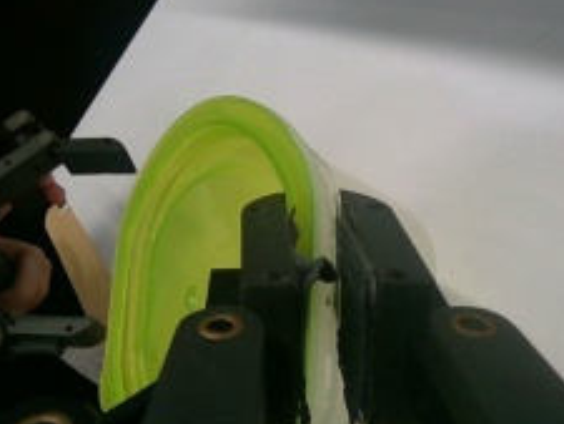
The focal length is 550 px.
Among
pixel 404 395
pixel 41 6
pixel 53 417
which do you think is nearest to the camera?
pixel 53 417

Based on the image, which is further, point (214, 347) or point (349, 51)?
point (349, 51)

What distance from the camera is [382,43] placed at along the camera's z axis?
0.26m

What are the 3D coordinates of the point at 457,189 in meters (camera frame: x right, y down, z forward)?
(0.065, -0.008, 0.203)

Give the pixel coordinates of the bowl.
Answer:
[199,219]

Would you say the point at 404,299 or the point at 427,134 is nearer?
the point at 404,299

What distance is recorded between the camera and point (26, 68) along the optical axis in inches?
41.22

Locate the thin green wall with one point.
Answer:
(302, 174)

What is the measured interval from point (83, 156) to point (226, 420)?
10.00 inches

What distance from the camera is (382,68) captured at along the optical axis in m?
0.26

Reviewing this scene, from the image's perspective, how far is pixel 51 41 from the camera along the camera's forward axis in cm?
104.6

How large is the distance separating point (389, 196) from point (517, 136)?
0.173 feet

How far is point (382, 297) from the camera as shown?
77 mm

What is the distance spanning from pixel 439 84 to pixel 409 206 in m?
0.06

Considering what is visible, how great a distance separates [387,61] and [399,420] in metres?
0.20

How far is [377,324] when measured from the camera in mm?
78

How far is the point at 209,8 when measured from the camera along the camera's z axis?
412 millimetres

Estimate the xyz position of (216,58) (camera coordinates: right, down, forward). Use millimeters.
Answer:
(-45, -105, 370)

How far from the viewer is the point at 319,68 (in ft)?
0.94
